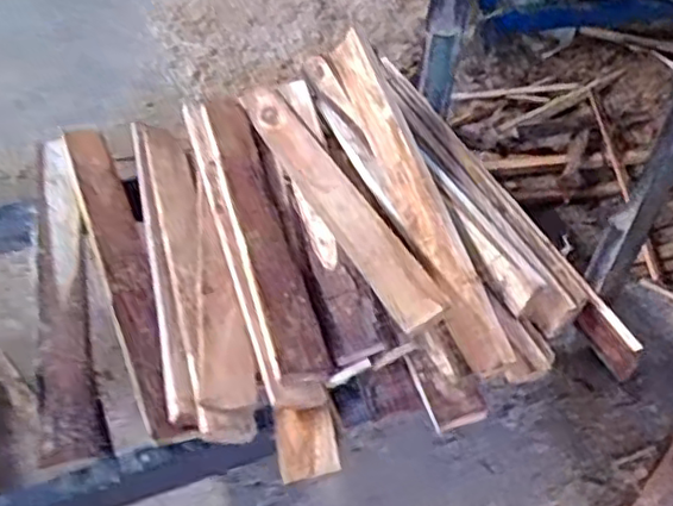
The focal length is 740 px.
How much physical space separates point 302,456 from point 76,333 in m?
0.311

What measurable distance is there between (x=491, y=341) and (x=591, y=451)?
0.317 metres

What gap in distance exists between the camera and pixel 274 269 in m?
0.806

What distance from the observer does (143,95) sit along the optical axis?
1.513m

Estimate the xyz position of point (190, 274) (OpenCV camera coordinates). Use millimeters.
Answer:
(-163, 24, 834)

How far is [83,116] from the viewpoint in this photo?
1.466m

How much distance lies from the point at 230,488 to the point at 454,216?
0.432 m

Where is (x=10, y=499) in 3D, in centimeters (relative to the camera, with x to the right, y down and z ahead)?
(-30.9, 23.3, 71.0)

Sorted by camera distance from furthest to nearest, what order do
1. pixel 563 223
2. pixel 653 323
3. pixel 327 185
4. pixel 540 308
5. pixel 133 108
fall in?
pixel 133 108 → pixel 563 223 → pixel 653 323 → pixel 327 185 → pixel 540 308

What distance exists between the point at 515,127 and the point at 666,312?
0.475 m

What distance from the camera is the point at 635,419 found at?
1000 millimetres

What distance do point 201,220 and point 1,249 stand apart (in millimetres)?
346

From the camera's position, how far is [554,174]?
4.515 feet

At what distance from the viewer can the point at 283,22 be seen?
1558mm

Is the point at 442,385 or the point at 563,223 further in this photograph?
the point at 563,223

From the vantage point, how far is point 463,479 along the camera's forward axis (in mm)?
932

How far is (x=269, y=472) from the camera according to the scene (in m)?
0.930

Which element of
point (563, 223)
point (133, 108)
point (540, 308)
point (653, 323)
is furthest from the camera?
point (133, 108)

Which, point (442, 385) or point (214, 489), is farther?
point (214, 489)

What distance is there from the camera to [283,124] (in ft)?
3.373

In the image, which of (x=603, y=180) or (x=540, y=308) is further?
(x=603, y=180)

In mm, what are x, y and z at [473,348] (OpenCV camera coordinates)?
(144, 100, 773)

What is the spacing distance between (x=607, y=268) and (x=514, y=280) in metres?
0.103
